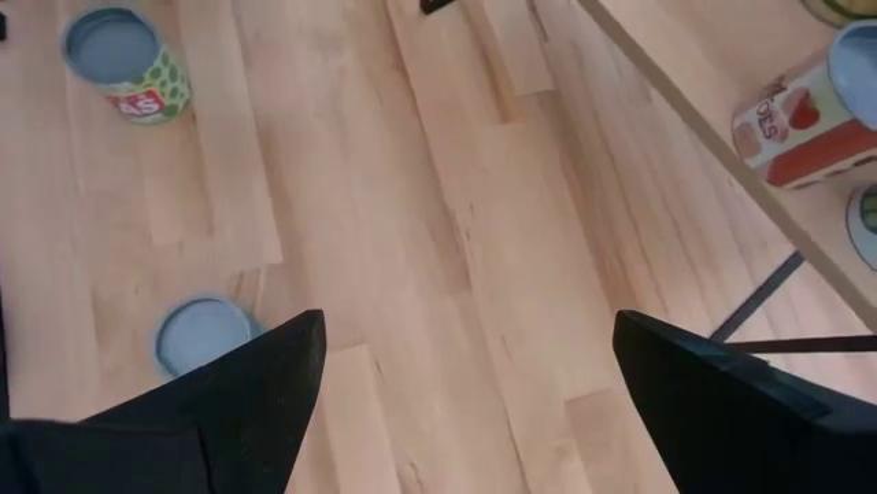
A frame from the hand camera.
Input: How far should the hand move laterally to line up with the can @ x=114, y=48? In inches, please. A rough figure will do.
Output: 10 in to the left
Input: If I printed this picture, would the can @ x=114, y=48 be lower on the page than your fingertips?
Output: no
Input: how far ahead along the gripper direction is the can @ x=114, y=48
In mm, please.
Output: 253 mm
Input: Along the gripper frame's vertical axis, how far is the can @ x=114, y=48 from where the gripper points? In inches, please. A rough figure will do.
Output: 3 in up
